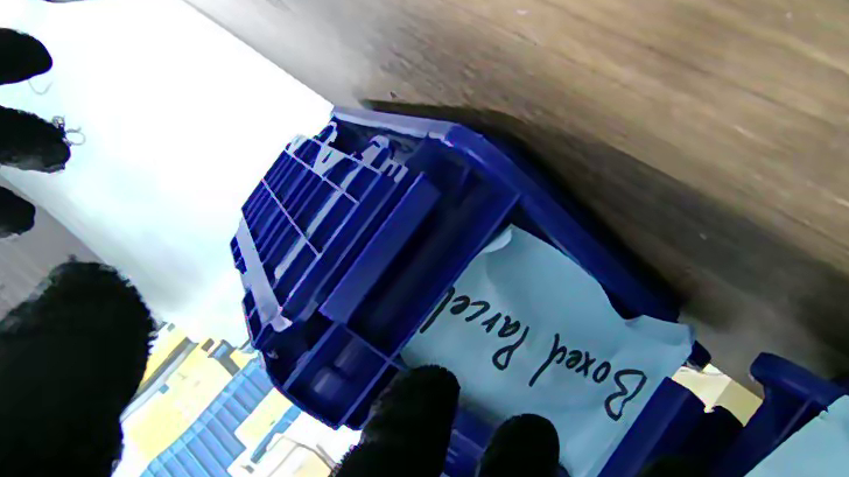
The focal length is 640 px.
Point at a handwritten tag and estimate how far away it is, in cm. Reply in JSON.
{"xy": [544, 353], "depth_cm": 31.5}
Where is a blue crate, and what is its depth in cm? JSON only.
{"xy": [387, 196], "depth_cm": 26.4}
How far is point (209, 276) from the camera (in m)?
0.693
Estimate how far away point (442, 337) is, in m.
0.294
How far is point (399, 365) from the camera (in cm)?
27.0
